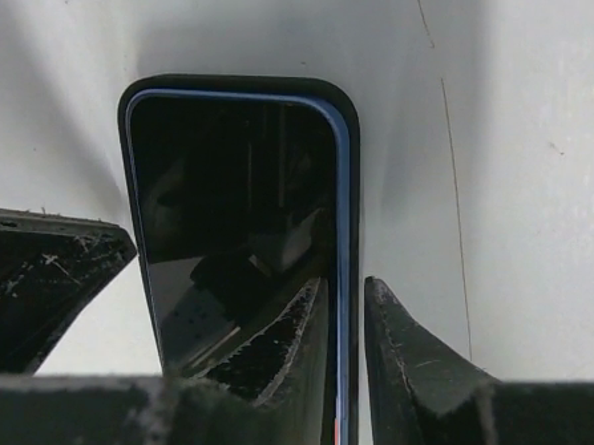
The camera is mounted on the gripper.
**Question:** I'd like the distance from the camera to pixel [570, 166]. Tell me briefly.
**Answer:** Maybe 134 mm.

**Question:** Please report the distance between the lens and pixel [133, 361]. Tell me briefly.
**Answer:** Approximately 229 mm.

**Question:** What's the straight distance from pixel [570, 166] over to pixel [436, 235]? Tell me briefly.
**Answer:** Estimated: 43 mm.

